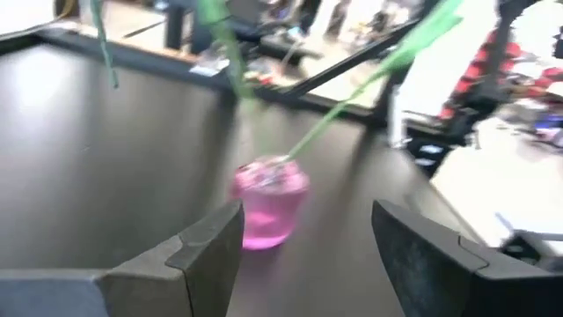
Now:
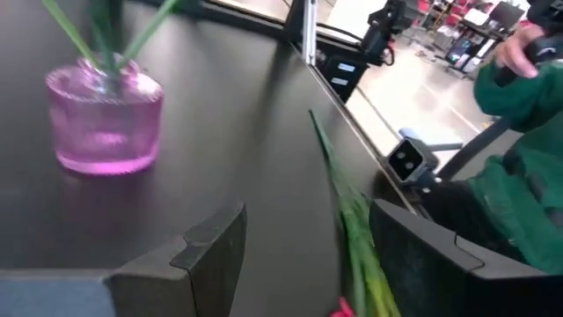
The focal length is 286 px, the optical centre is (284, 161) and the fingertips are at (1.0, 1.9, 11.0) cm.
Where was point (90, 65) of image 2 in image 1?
[261, 163]
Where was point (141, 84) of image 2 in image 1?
[296, 177]
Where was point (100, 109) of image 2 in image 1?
[265, 197]
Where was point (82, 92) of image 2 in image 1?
[255, 183]
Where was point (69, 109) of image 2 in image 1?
[245, 196]
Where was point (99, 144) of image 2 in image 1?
[256, 224]
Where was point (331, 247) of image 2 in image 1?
out of view
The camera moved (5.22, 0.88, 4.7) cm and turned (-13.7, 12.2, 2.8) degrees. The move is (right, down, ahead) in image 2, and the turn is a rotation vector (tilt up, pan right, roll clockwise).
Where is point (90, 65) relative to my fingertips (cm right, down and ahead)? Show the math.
Same point in image 1: (261, 163)
Lens distortion: small
Corrected for the turn = (261, 163) rotated by (13.7, -12.2, -2.8) degrees = (194, 95)
Parallax in x = 194 − 90 = 104 px
Pixels from centre = 194 − 284 = -90 px
Depth = (focal length × move right − pixels from centre × move ahead) ÷ parallax = (286 × 5.22 − (-90) × 4.7) ÷ 104 = (1492.92 − (-423)) ÷ 104 = 1915.92 ÷ 104 = 18.4 cm
Right of the camera = (x − centre x) × depth ÷ focal length = (90 − 284) × 18.4 ÷ 286 = -12.5 cm
Down from the camera = (y − centre y) × depth ÷ focal length = (65 − 161) × 18.4 ÷ 286 = -6.2 cm
From the fingertips = (right, down, depth) − fingertips = (-12.5, -6.2, 18.4) − (1.0, 1.9, 11.0) = (-13.5, -8.1, 7.4) cm
If I closed now, would that point be between the fingertips? no
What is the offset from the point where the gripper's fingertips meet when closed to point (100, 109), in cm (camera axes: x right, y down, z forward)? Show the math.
Same point in image 1: (265, 197)
Lens distortion: small
Corrected for the turn = (265, 197) rotated by (13.7, -12.2, -2.8) degrees = (202, 131)
Parallax in x = 202 − 100 = 102 px
Pixels from centre = 202 − 284 = -82 px
Depth = (focal length × move right − pixels from centre × move ahead) ÷ parallax = (286 × 5.22 − (-82) × 4.7) ÷ 102 = (1492.92 − (-385.4)) ÷ 102 = 1878.32 ÷ 102 = 18.4 cm
Right of the camera = (x − centre x) × depth ÷ focal length = (100 − 284) × 18.4 ÷ 286 = -11.8 cm
Down from the camera = (y − centre y) × depth ÷ focal length = (109 − 161) × 18.4 ÷ 286 = -3.3 cm
From the fingertips = (right, down, depth) − fingertips = (-11.8, -3.3, 18.4) − (1.0, 1.9, 11.0) = (-12.8, -5.2, 7.4) cm
If I closed now, would that point be between the fingertips? no
